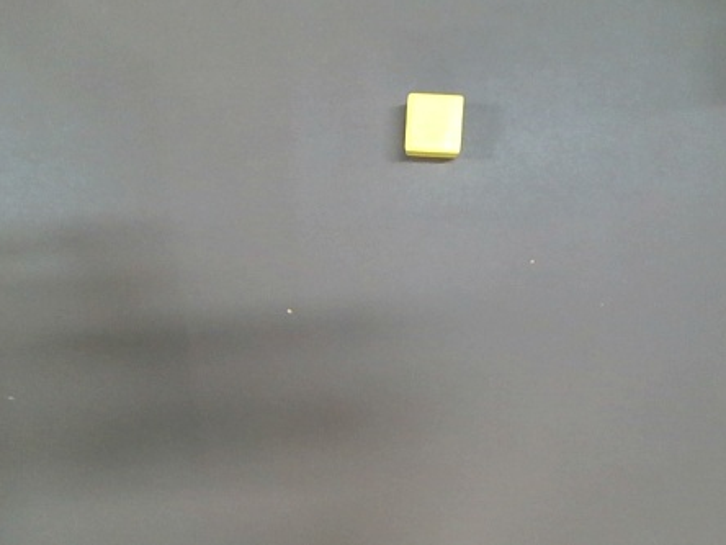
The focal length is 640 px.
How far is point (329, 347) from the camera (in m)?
0.641
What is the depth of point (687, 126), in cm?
58.9
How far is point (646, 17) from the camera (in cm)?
57.3
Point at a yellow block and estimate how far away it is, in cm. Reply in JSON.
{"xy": [434, 113], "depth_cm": 55.9}
